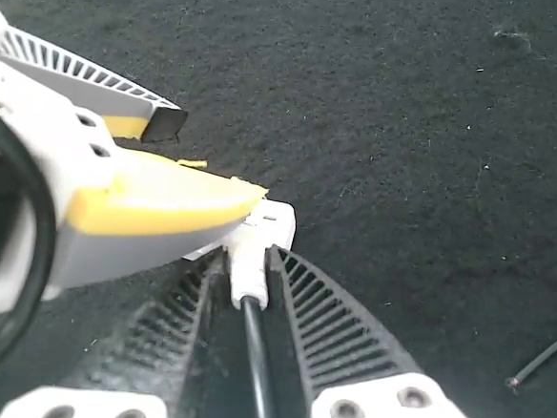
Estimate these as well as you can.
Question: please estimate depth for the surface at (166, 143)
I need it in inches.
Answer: about 8.7 inches

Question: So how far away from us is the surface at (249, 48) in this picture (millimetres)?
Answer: about 247 millimetres

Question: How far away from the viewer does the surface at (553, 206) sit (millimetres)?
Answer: about 196 millimetres

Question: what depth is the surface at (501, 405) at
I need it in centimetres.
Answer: about 16.4 centimetres

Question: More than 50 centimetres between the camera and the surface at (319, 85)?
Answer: no

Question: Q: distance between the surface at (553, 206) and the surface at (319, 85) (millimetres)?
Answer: about 126 millimetres

